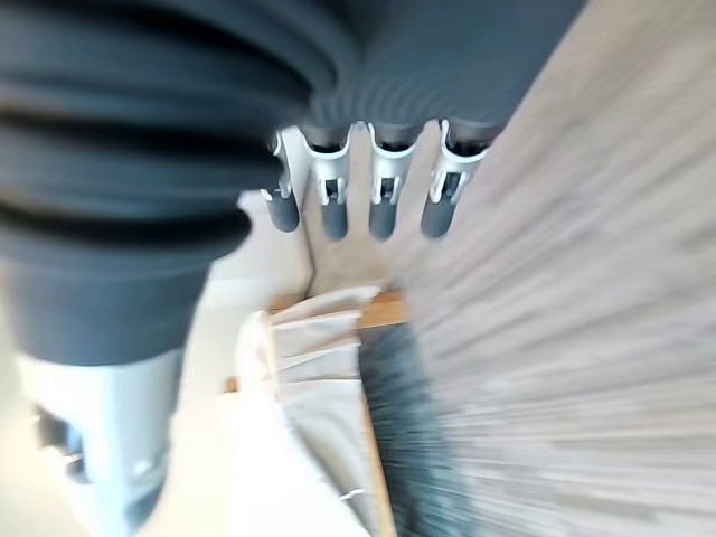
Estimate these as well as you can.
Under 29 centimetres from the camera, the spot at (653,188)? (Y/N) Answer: N.
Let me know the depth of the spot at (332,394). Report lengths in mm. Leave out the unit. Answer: 1058
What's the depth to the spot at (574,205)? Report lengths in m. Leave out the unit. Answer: 0.646
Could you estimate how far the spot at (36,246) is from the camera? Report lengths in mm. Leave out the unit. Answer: 67
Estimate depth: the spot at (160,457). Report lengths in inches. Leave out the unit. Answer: 5.6
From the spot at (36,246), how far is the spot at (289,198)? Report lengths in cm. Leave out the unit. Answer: 11.3
